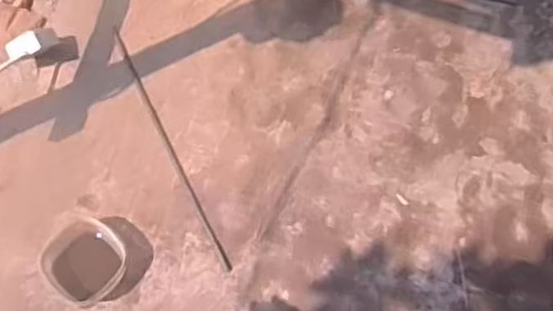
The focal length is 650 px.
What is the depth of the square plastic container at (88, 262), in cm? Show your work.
Endpoints: (54, 289), (113, 230)
Physical span ≈ 17.5 cm
Span in pixels = sqrt((113 - 54)^2 + (289 - 230)^2) = 83 px
Distance = focal length * physical span / span in pixels = 650 * 17.5 / 83 = 137.0 cm
